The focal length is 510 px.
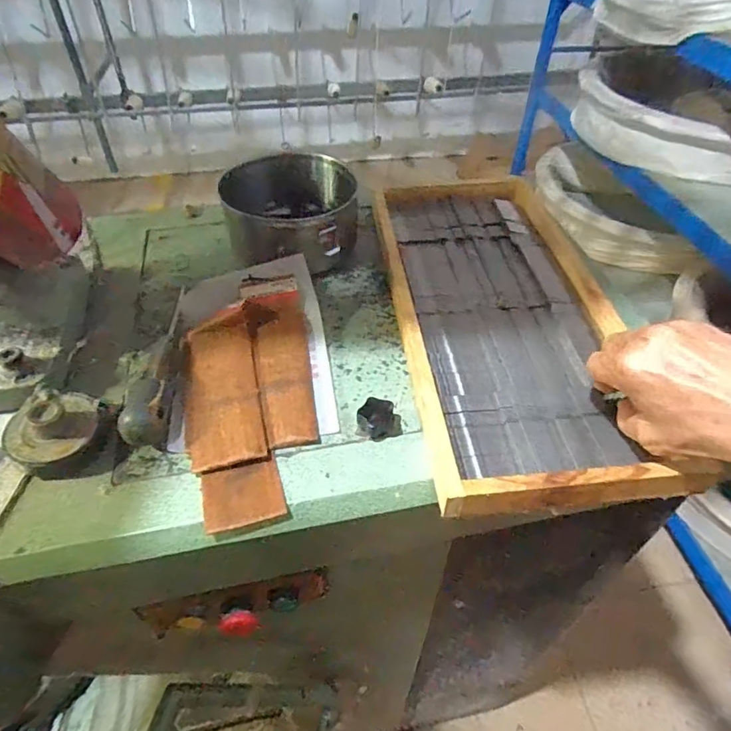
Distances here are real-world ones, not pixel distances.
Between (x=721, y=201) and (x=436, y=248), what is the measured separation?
120.8cm

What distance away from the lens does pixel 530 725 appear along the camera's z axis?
1380 millimetres

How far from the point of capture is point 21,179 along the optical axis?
0.364 metres

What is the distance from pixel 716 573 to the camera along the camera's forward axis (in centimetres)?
149.4

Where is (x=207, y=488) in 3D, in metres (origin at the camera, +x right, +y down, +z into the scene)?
(-0.116, 0.090, 0.374)

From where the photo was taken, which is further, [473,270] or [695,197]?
[695,197]

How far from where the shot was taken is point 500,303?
51.2 cm

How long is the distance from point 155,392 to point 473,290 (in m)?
0.317

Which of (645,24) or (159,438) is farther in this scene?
(645,24)

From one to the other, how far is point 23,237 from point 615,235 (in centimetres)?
180.8

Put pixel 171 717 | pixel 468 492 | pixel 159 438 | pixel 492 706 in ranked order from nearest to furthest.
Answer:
pixel 468 492, pixel 159 438, pixel 171 717, pixel 492 706

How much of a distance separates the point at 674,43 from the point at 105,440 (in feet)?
5.610

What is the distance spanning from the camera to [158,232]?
634 mm

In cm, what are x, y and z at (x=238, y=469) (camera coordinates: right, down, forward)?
(-9.5, 7.8, 38.2)

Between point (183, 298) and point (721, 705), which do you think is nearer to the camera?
point (183, 298)

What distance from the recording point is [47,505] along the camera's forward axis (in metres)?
0.365

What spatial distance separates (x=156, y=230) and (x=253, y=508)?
423 millimetres

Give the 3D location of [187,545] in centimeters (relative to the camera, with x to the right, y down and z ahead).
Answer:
(-12.4, 12.6, 35.7)

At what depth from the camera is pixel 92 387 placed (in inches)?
17.22

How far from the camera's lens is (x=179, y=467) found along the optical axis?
0.390m

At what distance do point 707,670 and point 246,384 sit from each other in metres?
1.778

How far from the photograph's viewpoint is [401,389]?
44.6 cm

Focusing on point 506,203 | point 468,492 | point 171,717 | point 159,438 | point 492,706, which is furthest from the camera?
point 492,706
